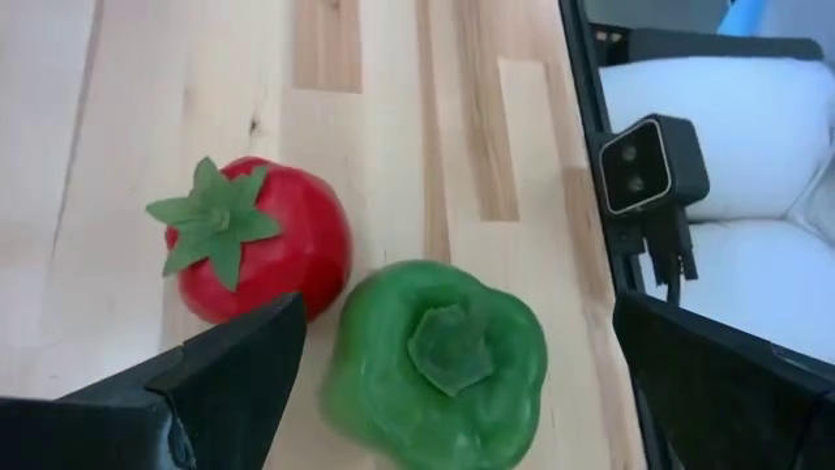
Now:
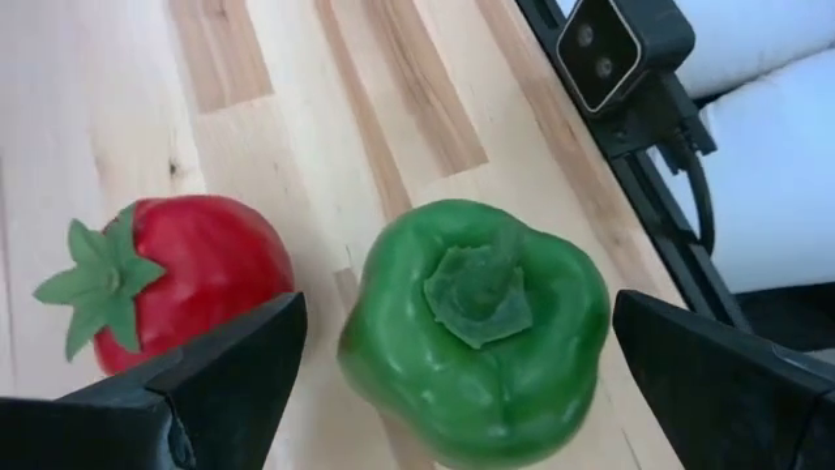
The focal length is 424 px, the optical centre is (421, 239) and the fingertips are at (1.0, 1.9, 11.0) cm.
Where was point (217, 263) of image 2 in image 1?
[311, 235]
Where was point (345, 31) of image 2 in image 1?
[436, 69]
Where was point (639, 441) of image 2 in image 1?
out of view
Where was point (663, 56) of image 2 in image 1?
[684, 196]
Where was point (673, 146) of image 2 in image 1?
[663, 263]
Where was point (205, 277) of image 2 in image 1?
[301, 245]
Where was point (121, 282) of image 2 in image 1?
[231, 226]
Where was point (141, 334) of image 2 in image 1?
[240, 275]
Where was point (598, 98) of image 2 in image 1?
[620, 205]
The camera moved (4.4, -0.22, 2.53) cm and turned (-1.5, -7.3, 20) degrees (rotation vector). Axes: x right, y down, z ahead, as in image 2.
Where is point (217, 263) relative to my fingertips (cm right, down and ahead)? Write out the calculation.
In image 1: (311, 235)
Lens distortion: small
Without the rotation = (311, 235) rotated by (1.5, 7.3, -20) degrees = (369, 252)
Disparity in x = 369 − 217 = 152 px
Pixels from centre = 369 − 421 = -52 px
Depth = (focal length × move right − pixels from centre × move ahead) ÷ disparity = (424 × 4.4 − (-52) × 2.53) ÷ 152 = (1865.6 − (-131.56)) ÷ 152 = 1997.16 ÷ 152 = 13.1 cm
Right of the camera = (x − centre x) × depth ÷ focal length = (217 − 421) × 13.1 ÷ 424 = -6.3 cm
Down from the camera = (y − centre y) × depth ÷ focal length = (263 − 239) × 13.1 ÷ 424 = 0.7 cm
From the fingertips = (right, down, depth) − fingertips = (-6.3, 0.7, 13.1) − (1.0, 1.9, 11.0) = (-7.3, -1.2, 2.1) cm
Between the fingers? no
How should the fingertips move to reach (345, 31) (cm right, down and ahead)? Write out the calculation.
In image 1: (436, 69)
Lens distortion: small
Without the rotation = (436, 69) rotated by (1.5, 7.3, -20) degrees = (428, 51)
Disparity in x = 428 − 345 = 83 px
Pixels from centre = 428 − 421 = 7 px
Depth = (focal length × move right − pixels from centre × move ahead) ÷ disparity = (424 × 4.4 − 7 × 2.53) ÷ 83 = (1865.6 − 17.71) ÷ 83 = 1847.89 ÷ 83 = 22.3 cm
Right of the camera = (x − centre x) × depth ÷ focal length = (345 − 421) × 22.3 ÷ 424 = -4.0 cm
Down from the camera = (y − centre y) × depth ÷ focal length = (31 − 239) × 22.3 ÷ 424 = -10.9 cm
From the fingertips = (right, down, depth) − fingertips = (-4.0, -10.9, 22.3) − (1.0, 1.9, 11.0) = (-5.0, -12.8, 11.3) cm
Between the fingers? no
